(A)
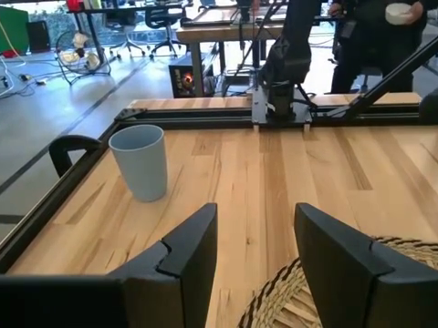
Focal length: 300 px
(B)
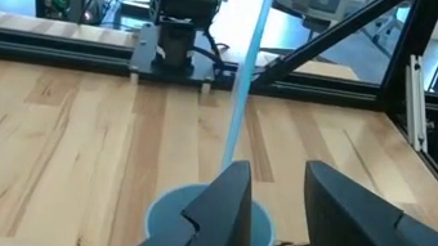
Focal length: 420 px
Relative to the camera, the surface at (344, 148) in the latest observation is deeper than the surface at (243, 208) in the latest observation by 0.51 m.
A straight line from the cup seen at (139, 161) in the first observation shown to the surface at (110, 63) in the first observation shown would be 4.88 m long.
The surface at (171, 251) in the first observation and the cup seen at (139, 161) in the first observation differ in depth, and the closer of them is the surface at (171, 251) in the first observation.
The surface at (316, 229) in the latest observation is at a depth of 0.09 m.
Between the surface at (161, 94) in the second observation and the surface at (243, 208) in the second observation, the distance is 0.56 m.
